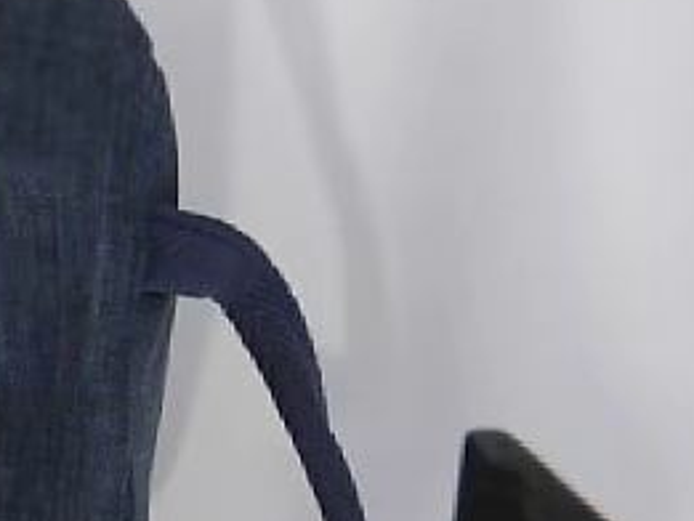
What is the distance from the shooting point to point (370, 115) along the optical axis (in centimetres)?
42.0

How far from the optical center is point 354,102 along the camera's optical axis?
1.377 feet

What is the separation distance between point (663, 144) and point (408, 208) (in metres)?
0.09

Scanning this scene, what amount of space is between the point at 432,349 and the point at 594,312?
0.05 metres

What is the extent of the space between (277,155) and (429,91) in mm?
54

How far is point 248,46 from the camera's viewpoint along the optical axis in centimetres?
41.5

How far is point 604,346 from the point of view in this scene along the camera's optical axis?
0.43m

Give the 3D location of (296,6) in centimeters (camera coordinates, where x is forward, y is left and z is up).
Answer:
(42.0, 1.6, 8.2)

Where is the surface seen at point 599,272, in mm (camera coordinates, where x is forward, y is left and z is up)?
(429, -79, -4)

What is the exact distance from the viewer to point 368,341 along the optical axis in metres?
0.41

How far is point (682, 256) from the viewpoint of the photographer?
0.43 metres

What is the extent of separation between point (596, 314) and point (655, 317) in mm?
19

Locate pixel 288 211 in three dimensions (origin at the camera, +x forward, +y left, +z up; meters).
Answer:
(0.410, 0.018, 0.015)

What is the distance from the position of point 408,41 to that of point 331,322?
95 mm

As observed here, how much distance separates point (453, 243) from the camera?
0.42 metres

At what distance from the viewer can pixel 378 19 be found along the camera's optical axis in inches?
16.75

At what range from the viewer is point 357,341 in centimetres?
40.9
